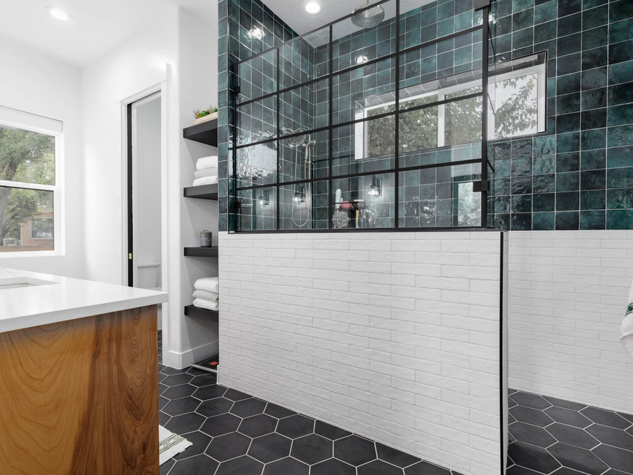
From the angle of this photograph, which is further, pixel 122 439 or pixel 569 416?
pixel 569 416

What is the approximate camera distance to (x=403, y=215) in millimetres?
2094

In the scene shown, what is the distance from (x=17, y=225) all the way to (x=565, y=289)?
485cm

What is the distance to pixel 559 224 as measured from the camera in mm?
2210

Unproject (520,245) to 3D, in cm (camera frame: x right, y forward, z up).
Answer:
(139, 232, -5)

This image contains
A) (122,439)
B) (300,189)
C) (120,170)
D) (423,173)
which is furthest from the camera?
(120,170)

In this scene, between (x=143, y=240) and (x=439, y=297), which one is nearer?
(x=439, y=297)

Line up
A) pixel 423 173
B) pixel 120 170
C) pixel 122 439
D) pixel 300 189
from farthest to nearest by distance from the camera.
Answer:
pixel 120 170 → pixel 300 189 → pixel 423 173 → pixel 122 439

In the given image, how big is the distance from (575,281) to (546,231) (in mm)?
355

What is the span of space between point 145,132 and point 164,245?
75.7 inches

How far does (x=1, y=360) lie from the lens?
81 centimetres

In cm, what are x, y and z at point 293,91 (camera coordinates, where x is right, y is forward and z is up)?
(-15, 228, 98)

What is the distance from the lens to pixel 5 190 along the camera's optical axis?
11.1 ft

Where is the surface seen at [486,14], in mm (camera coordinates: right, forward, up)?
(776, 1548, 1016)

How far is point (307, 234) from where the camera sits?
205 centimetres

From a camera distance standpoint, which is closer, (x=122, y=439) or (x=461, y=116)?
(x=122, y=439)

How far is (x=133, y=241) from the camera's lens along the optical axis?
3.42 m

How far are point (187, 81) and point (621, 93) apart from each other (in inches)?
119

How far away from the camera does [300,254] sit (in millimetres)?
2076

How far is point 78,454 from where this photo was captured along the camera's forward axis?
941 millimetres

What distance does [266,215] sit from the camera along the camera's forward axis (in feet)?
7.79

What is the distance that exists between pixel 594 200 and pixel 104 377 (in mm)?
2681

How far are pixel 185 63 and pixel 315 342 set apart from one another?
2.44 meters
